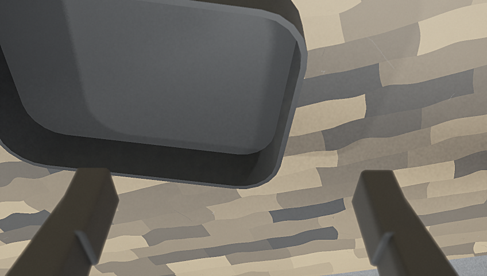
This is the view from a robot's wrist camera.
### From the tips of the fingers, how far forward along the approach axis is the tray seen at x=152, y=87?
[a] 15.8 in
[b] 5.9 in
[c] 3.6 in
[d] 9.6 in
[b] 5.9 in

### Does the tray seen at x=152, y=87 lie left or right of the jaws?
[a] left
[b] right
[a] left

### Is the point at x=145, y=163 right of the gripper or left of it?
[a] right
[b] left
[b] left

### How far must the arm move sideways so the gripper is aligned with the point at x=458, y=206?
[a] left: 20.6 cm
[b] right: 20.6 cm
[b] right: 20.6 cm

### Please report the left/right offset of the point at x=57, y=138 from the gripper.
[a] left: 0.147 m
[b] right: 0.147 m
[a] left: 0.147 m

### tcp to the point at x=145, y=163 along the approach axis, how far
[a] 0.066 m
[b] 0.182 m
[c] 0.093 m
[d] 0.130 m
[d] 0.130 m

